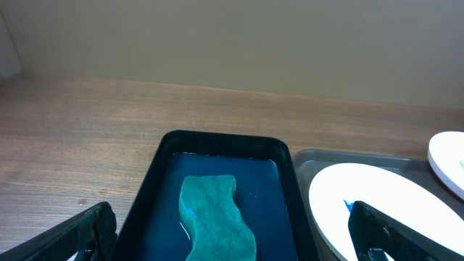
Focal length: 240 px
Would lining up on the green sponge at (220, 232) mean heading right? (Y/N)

N

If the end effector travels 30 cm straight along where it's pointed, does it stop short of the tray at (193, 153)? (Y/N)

N

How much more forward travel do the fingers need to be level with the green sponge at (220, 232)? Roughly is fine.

10 cm

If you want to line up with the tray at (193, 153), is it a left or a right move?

left

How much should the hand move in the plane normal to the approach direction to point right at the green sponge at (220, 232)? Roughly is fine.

left 1 cm, then down 12 cm

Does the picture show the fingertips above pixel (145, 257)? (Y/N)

Y

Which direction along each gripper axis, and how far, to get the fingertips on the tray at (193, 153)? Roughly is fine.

left 6 cm, then down 12 cm, then forward 25 cm

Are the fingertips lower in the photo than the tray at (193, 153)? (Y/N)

Y

